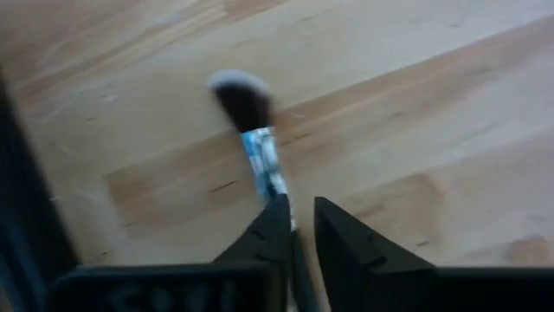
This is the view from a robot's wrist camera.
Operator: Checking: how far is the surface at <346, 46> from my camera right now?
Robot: Its depth is about 12.3 centimetres.
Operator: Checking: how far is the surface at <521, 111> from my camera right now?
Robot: Its depth is about 12.3 centimetres.
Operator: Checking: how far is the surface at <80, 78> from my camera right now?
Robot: Its depth is about 13.0 centimetres.
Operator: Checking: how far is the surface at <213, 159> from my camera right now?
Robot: Its depth is about 12.8 centimetres.
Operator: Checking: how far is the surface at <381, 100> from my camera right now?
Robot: Its depth is about 12.5 centimetres.
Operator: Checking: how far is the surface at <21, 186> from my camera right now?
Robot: Its depth is about 12.4 centimetres.
